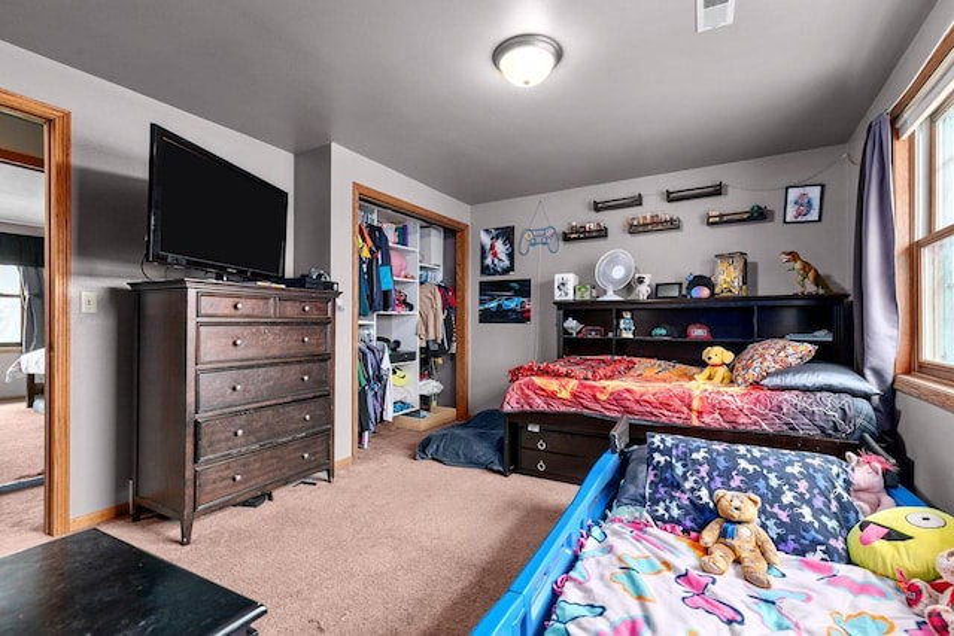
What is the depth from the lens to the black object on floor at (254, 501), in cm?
257.2
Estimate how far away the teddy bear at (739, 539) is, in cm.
127.8
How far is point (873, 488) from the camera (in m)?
1.573
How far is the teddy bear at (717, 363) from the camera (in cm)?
304.5
